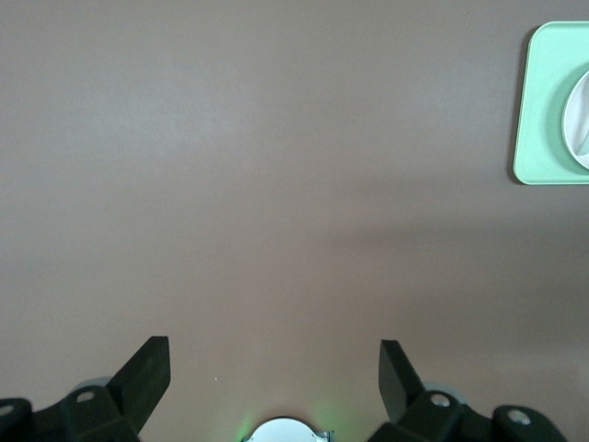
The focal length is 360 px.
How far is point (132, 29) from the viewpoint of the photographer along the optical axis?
0.578 metres

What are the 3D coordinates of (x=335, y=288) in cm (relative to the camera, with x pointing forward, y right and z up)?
(67.7, 7.2, -12.1)

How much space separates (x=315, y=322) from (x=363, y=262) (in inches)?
5.92

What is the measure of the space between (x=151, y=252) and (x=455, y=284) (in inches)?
22.62

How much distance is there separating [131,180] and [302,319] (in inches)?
15.99

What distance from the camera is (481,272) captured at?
0.675 meters

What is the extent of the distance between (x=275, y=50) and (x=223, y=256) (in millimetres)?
369

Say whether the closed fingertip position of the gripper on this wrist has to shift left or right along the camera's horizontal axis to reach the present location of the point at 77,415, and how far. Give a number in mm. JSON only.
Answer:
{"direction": "left", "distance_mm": 49}

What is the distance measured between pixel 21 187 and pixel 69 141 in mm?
124

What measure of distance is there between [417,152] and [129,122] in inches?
19.79

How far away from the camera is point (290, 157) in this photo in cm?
62.5

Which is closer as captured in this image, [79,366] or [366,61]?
[366,61]

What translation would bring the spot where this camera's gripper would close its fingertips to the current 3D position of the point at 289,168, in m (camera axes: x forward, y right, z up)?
(0.464, -0.004, 0.162)

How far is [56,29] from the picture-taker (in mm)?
577

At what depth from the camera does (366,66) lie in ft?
1.959

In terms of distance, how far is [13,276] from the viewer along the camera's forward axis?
660 mm

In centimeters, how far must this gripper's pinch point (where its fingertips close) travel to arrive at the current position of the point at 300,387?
61.6

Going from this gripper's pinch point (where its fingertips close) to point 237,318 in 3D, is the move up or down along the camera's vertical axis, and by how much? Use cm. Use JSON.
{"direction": "down", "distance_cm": 11.7}

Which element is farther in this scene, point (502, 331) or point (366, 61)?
point (502, 331)

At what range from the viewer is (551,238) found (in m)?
0.665

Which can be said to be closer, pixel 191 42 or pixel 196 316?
pixel 191 42

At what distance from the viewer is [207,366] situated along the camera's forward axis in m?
0.706

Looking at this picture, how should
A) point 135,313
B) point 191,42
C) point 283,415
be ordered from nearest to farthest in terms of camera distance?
point 191,42 < point 135,313 < point 283,415

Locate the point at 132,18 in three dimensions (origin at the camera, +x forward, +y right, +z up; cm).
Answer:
(57.5, -26.8, 33.5)

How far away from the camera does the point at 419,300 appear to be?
2.245 feet

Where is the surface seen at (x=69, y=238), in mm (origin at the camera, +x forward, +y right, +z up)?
(648, -418, -26)

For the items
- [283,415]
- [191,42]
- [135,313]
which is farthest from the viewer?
[283,415]
